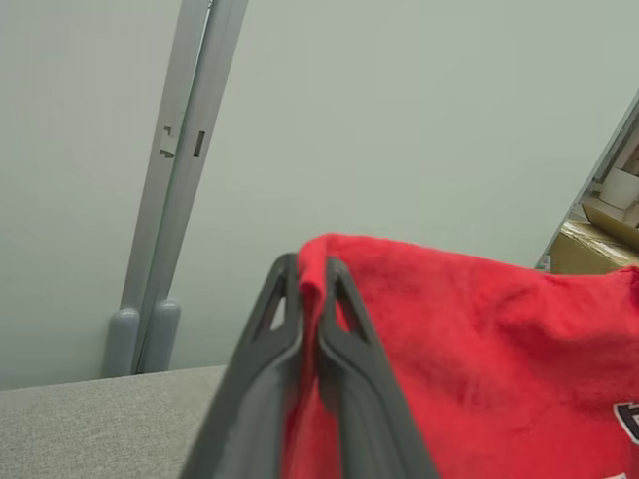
* **nearer the camera, the spot at <349, 148> or the spot at <528, 162>:** The spot at <349, 148>
* **the spot at <174, 436> z-depth:** 294 mm
* **the spot at <561, 31> depth (from camera):** 734 mm
* **the spot at <174, 436> distance from the spot at <153, 409>:** 28 mm
* **Euclidean the spot at <259, 124>–the spot at <470, 234>:** 493 mm
* **sensor-to-spot at <259, 124> distance:** 552 mm
